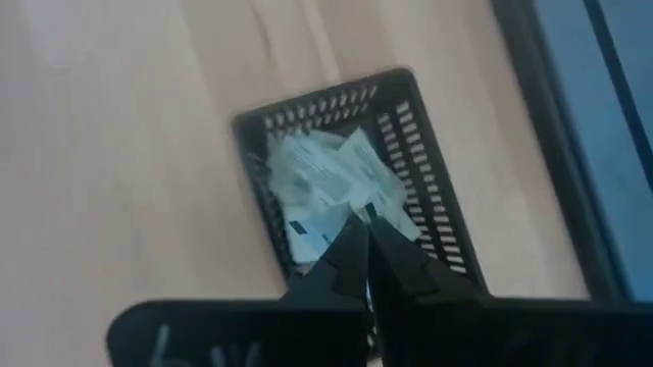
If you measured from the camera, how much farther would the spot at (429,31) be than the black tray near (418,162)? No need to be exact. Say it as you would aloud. Forty-six millimetres
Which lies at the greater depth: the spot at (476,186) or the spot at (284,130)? The spot at (476,186)
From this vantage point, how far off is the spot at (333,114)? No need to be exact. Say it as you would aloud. Two hundred twenty-five millimetres
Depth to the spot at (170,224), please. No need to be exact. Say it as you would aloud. Two hundred twenty-one millimetres
